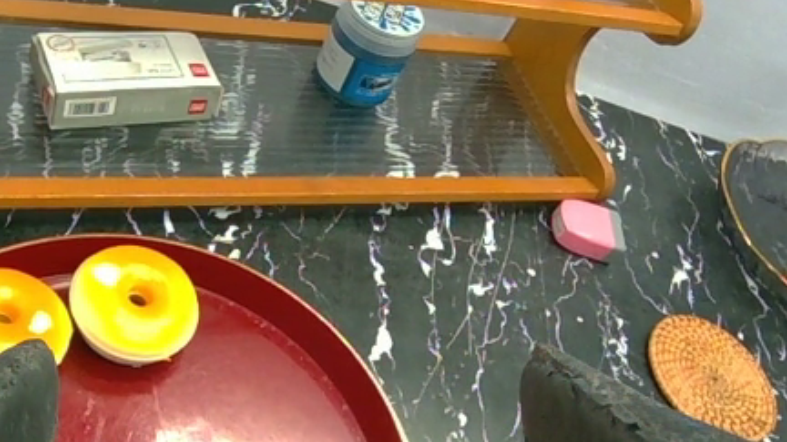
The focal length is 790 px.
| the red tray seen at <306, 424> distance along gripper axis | 0.136 m |
